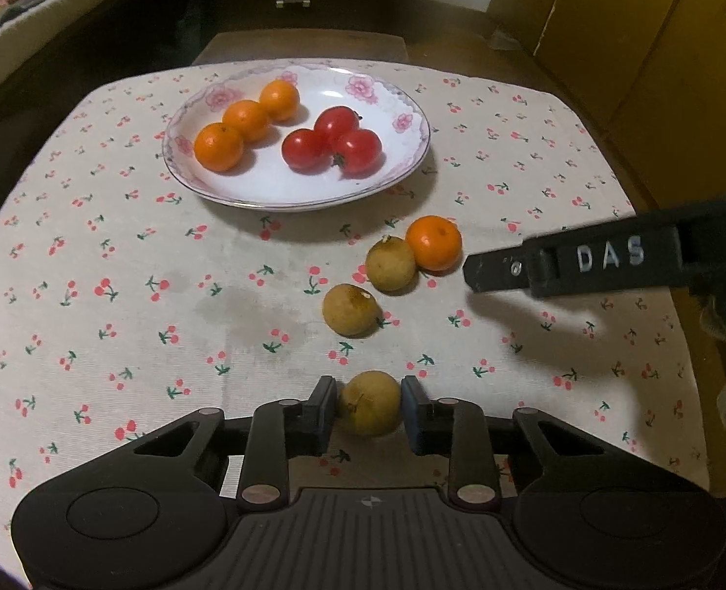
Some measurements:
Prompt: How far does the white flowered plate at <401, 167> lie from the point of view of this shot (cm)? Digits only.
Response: 21.7

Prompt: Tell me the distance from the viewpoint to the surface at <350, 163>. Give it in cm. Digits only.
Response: 22.5

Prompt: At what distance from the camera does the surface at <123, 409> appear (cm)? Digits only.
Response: 15.3

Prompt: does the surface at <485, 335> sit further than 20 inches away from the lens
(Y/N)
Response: N

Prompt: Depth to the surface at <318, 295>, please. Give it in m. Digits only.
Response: 0.200

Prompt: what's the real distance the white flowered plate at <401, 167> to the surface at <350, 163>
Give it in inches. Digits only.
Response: 1.3

